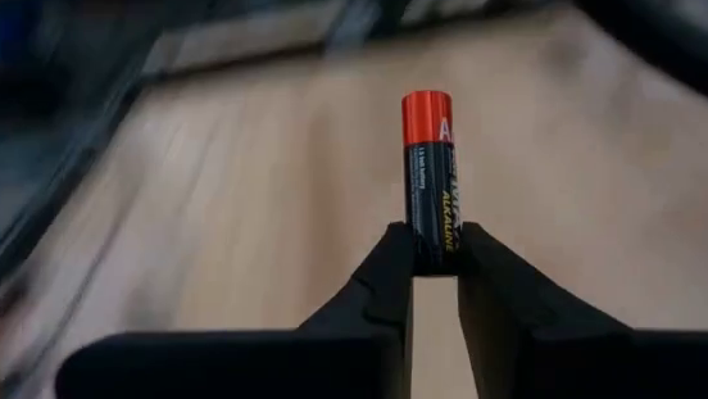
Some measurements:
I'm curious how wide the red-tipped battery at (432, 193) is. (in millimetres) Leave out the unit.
12

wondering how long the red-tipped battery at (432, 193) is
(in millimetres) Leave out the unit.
45

